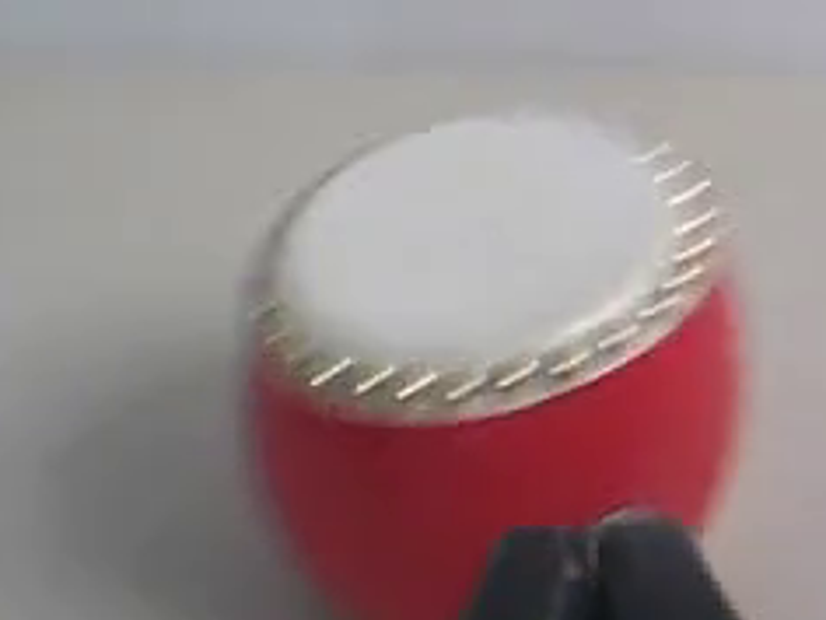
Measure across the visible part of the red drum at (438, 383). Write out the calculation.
Physical span ≈ 13.4 cm
Edge pixels: (253, 469), (723, 251)
Apparent span = √((723 - 253)² + (469 - 251)²) = 518 px
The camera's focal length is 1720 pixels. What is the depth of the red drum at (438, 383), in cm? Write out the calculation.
Distance from the camera = focal length × physical span / apparent span = 1720 × 13.4 / 518 = 44.5 cm
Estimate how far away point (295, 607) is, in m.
0.493
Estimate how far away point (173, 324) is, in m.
0.611
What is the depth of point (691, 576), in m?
0.107
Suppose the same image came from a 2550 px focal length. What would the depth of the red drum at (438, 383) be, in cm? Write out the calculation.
Distance from the camera = focal length × physical span / apparent span = 2550 × 13.4 / 518 = 66.0 cm
